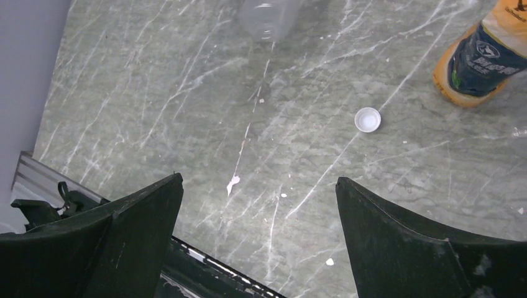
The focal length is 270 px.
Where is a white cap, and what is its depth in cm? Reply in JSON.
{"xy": [366, 116], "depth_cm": 34.4}
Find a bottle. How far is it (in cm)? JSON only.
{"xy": [268, 15], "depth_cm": 40.9}
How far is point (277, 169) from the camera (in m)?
0.390
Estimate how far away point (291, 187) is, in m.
0.381
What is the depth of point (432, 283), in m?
0.061
